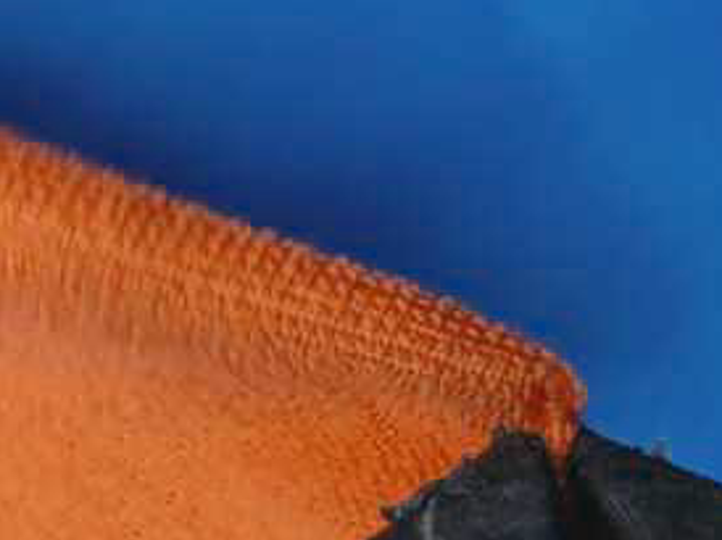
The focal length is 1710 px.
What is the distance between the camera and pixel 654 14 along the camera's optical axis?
282 millimetres

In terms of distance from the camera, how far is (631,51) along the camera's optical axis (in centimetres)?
28.1

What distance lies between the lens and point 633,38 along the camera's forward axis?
0.922 ft

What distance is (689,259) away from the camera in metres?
0.275

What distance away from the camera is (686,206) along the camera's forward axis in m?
0.276

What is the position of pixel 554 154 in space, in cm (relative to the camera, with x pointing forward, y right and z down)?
(27.7, 3.1, -1.9)

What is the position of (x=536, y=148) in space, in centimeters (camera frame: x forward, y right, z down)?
(27.7, 2.8, -1.9)

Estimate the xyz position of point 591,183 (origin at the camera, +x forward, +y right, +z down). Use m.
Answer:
(0.276, 0.037, -0.014)

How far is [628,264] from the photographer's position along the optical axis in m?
0.274

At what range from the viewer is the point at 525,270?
273mm

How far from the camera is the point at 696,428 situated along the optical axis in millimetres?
269

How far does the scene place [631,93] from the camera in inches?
10.99
